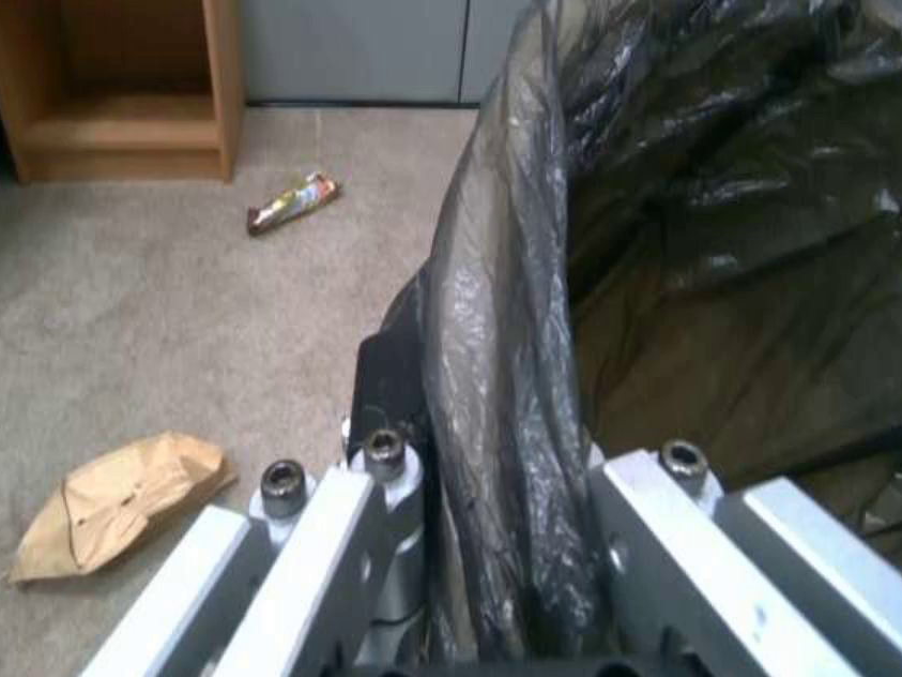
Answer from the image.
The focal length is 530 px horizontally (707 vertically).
Can the hand, opened 66 mm, get around the crumpled brown paper bag?
No.
Please tell me the depth of the crumpled brown paper bag as seen from the camera.
509 mm.
